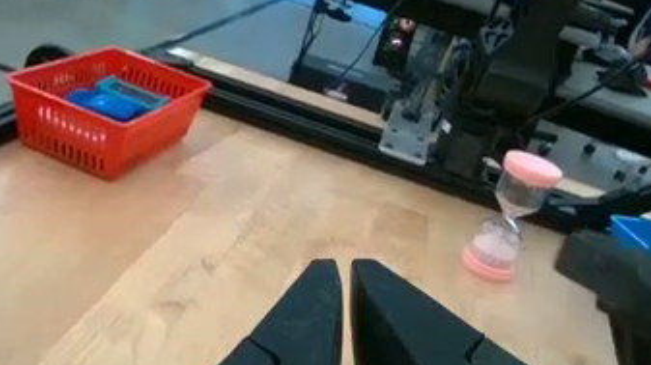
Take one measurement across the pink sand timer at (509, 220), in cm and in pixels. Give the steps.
Real size ≈ 10.6 cm
Endpoints: (484, 279), (537, 157)
Size in the image = √((537 − 484)² + (279 − 157)²) = 133 px
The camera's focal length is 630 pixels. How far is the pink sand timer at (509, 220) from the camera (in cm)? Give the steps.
Distance from the camera = focal length × real size ÷ size in the image = 630 × 10.6 ÷ 133 = 50.2 cm
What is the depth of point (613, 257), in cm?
24.9
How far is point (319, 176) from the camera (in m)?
0.596
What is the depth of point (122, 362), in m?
0.329
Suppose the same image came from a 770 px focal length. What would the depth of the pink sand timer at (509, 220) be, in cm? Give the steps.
Distance from the camera = focal length × real size ÷ size in the image = 770 × 10.6 ÷ 133 = 61.4 cm
